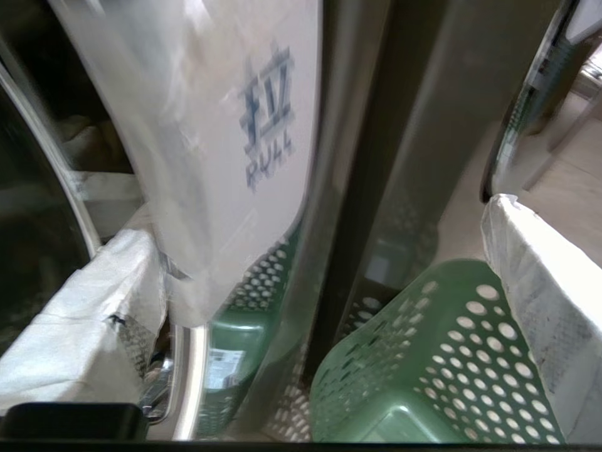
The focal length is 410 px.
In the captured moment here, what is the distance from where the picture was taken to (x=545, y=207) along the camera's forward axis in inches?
39.89

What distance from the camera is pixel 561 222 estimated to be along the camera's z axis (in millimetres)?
986

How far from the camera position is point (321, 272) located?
323mm

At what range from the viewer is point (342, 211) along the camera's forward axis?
278 millimetres

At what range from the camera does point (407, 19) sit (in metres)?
0.196

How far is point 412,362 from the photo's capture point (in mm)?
513

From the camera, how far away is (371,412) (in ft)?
1.835

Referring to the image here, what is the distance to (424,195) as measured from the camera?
12.44 inches
